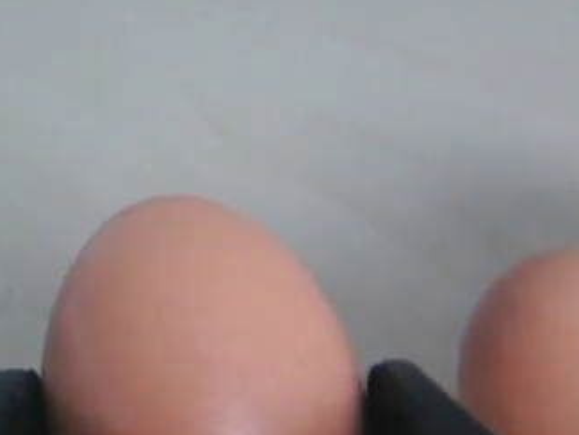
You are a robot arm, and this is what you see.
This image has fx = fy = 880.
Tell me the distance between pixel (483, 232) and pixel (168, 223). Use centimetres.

16.7cm

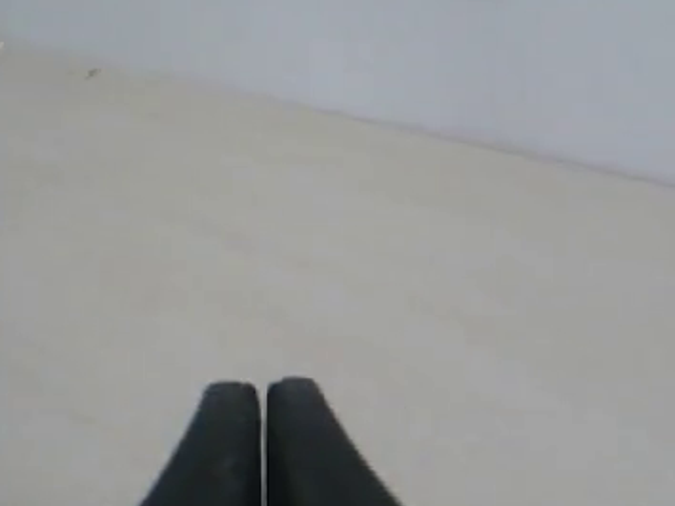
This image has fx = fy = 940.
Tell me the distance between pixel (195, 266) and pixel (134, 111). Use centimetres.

16.1cm

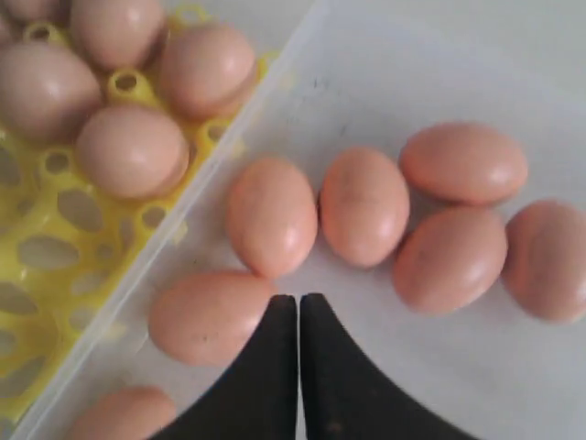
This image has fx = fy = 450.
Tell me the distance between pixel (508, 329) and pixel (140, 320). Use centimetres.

18.2cm

